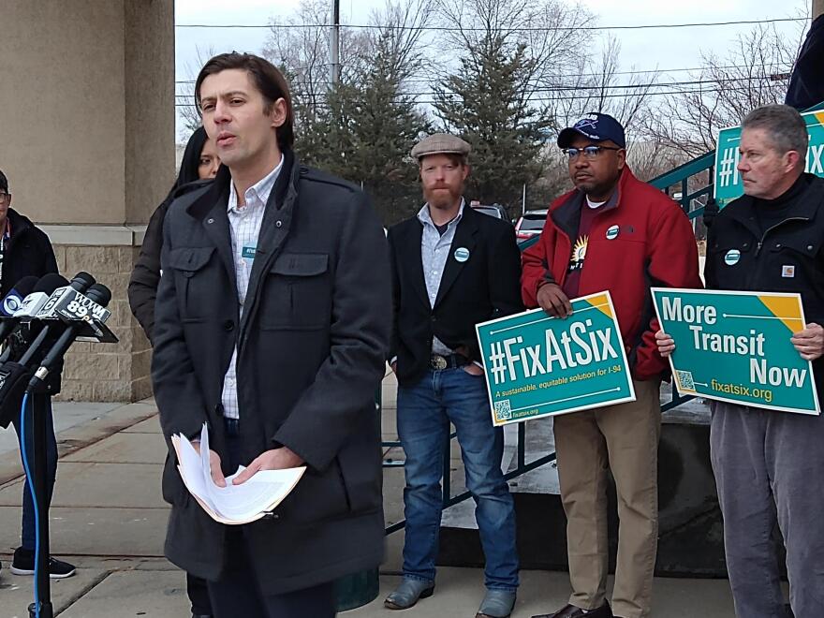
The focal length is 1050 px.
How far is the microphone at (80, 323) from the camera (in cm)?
332.4
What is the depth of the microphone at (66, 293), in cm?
333.8
